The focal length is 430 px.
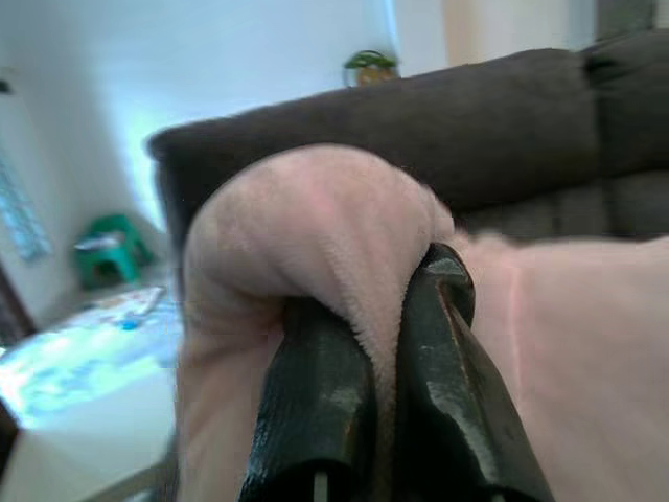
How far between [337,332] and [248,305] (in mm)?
33

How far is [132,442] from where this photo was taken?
0.85m

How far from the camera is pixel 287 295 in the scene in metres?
0.08

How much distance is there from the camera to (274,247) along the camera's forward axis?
70 mm

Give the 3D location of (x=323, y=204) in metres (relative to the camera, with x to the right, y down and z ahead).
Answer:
(-0.002, -0.007, 0.071)

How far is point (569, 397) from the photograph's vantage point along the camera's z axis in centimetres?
9.4

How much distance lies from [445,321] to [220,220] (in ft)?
0.15

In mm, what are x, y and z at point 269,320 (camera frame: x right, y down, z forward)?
(-15, 16, 95)

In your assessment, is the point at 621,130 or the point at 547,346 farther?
the point at 621,130

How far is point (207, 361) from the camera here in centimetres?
11.1

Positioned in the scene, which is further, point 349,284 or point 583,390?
point 583,390

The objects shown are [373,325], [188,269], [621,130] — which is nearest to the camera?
[373,325]

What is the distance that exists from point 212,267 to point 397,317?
3.7cm

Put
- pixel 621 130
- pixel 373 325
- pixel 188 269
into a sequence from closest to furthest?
pixel 373 325, pixel 188 269, pixel 621 130

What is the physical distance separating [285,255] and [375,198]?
0.02m

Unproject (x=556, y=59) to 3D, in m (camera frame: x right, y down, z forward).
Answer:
(0.397, -0.342, 0.766)

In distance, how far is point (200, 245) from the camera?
3.21 inches

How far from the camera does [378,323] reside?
2.46 inches

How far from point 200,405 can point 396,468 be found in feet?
0.22

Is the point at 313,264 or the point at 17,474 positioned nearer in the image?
the point at 313,264

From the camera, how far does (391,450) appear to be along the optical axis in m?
0.06

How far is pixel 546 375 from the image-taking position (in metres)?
0.10
